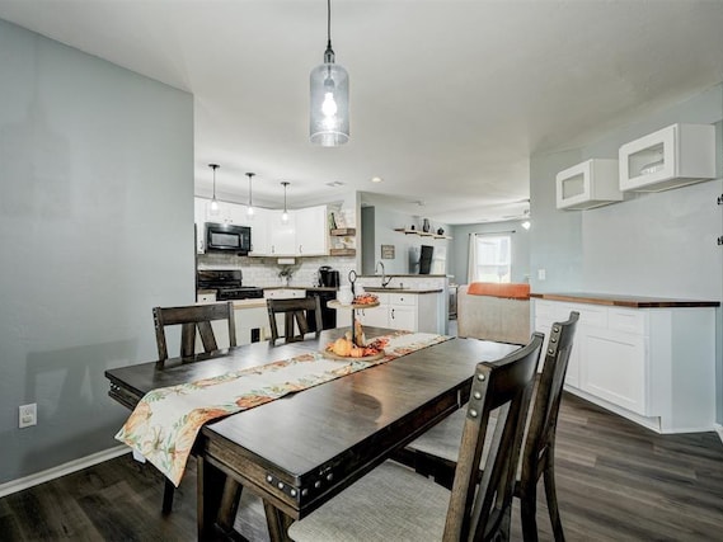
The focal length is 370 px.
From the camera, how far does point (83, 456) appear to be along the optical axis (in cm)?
203

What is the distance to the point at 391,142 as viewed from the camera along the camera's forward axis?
3668 mm

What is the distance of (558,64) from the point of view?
91.7 inches

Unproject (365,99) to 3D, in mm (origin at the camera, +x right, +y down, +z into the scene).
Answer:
(21, -1275, 2735)

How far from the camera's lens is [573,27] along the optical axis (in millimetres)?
1981

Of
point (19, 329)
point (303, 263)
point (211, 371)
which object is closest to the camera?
point (211, 371)

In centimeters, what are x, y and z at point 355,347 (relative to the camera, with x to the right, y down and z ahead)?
(-3, 35, 168)

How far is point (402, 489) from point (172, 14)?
228 cm

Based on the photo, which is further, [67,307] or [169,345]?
[169,345]

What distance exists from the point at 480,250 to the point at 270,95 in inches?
335

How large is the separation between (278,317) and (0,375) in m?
3.04

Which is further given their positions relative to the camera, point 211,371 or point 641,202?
point 641,202

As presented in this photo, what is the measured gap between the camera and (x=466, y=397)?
1.43 meters

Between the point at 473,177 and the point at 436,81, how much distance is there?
279cm

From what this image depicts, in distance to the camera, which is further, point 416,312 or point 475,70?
point 416,312

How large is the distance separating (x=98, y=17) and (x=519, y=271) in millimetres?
9247

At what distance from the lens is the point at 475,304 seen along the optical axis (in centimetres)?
578

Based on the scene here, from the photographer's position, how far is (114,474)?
196 centimetres

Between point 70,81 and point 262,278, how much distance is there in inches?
166

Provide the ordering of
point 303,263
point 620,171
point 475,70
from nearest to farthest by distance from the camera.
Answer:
point 475,70
point 620,171
point 303,263

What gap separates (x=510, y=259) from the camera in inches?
382

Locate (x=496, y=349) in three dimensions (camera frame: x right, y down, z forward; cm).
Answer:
(67, 40, 189)

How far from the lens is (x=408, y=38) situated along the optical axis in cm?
202
